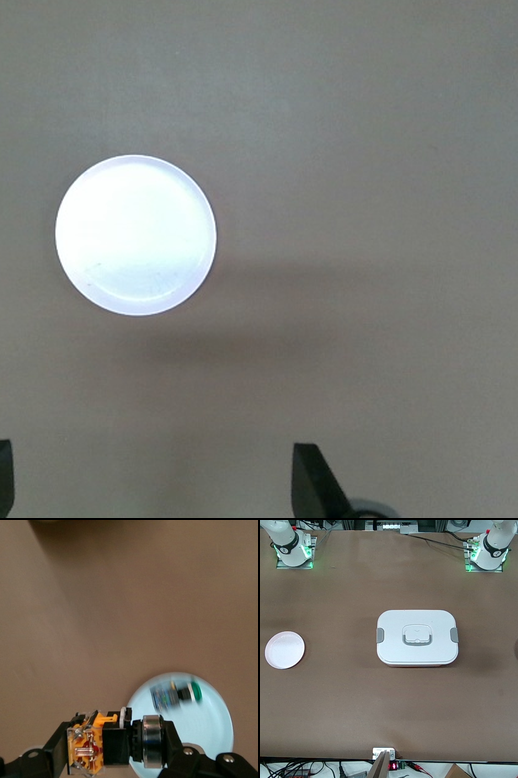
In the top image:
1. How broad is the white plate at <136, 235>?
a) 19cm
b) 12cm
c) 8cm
a)
